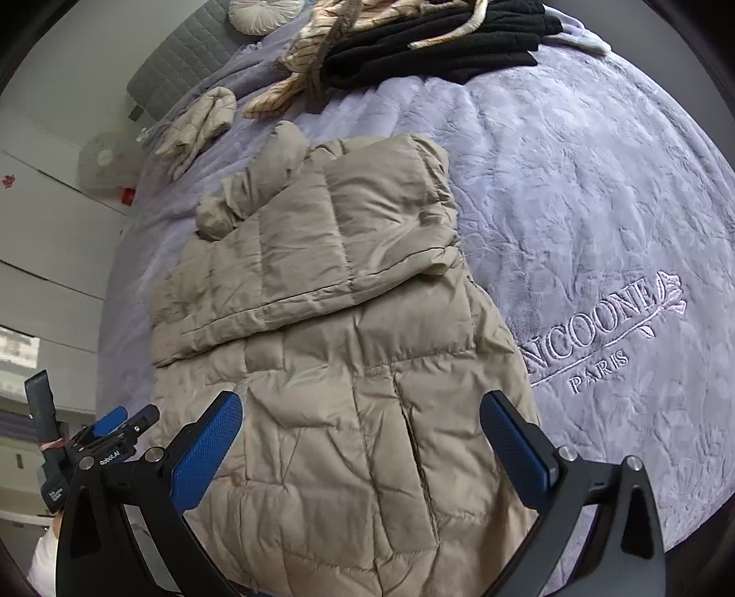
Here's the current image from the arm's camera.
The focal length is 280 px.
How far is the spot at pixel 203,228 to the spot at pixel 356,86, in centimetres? Roughly 35.8 cm.
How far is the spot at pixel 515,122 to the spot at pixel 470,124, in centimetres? Roughly 5.7 cm.
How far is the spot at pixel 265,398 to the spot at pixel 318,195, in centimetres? Roughly 20.5 cm.
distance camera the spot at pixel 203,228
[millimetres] Roughly 392 mm.
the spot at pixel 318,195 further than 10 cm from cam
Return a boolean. True
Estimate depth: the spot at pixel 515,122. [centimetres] Roughly 23.8 cm.
